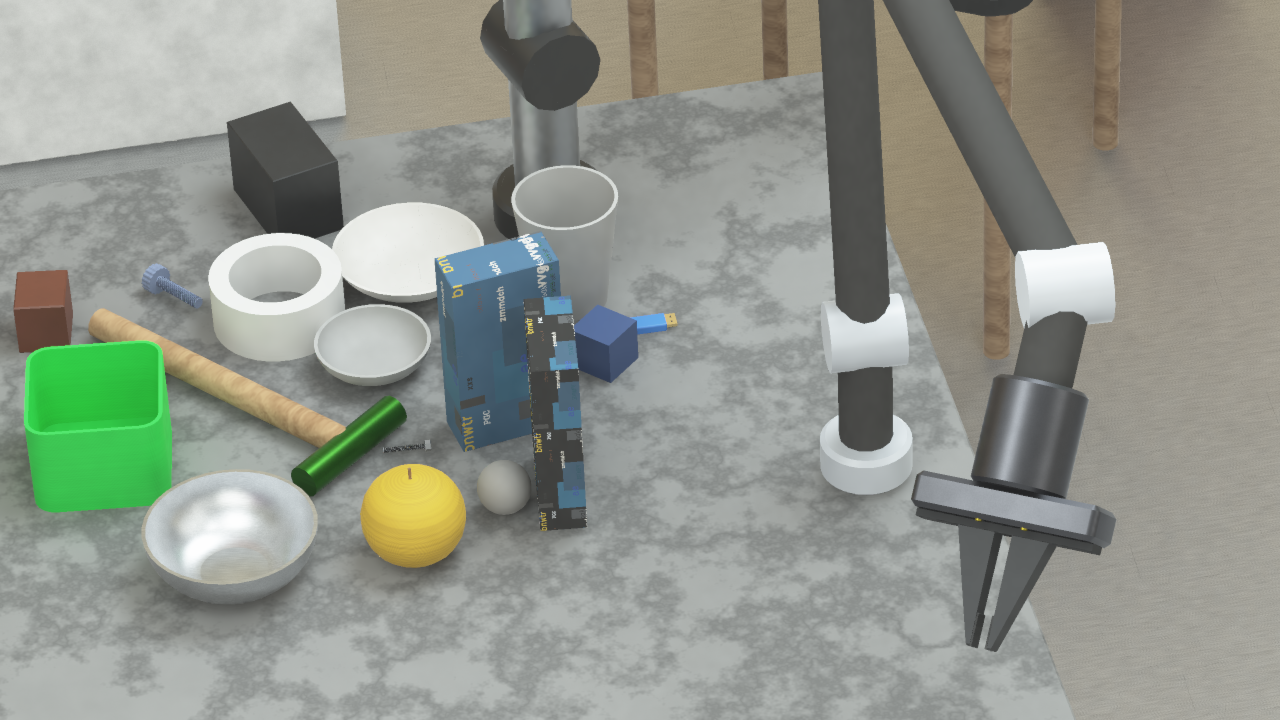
Input: Guess how far the box seen at 285,173 is from the lens. In m, please. Leave out the unit.
Output: 4.43
Input: What's the camera depth reading for the bowl seen at 402,249? In m, please. Leave out the unit.
Output: 4.45
Input: The bolt seen at 162,282 and the box seen at 285,173: distance? In m, please. Leave out the unit.
Output: 0.14
